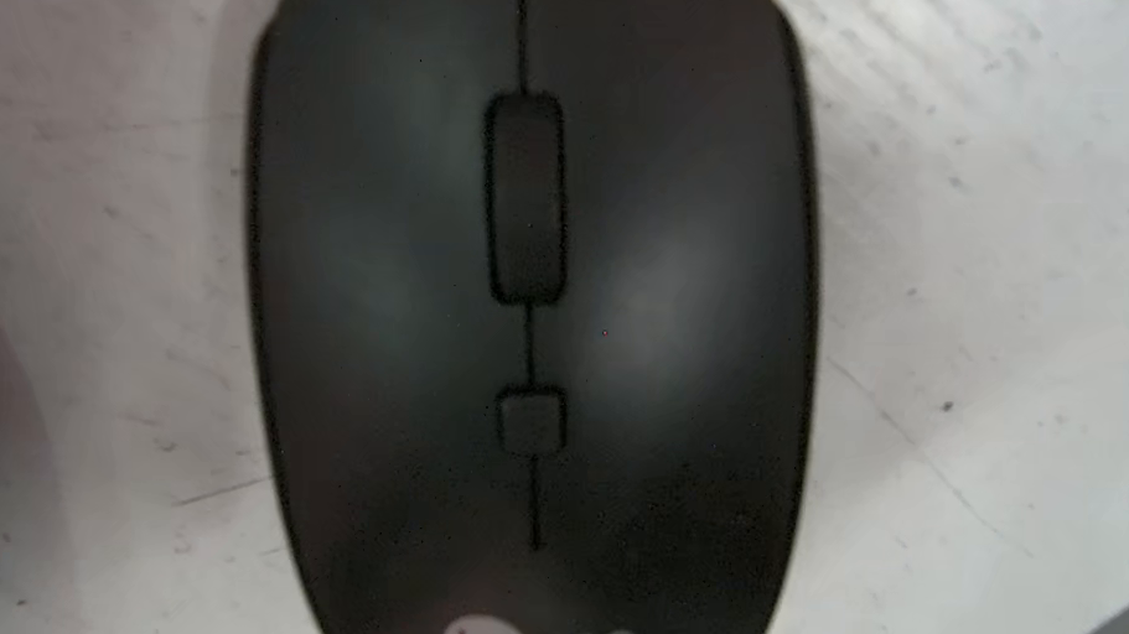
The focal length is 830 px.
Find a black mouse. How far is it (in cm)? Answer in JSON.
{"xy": [531, 165], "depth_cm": 7.4}
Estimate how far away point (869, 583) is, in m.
0.13
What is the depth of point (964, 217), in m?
0.10
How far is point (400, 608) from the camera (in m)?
0.09
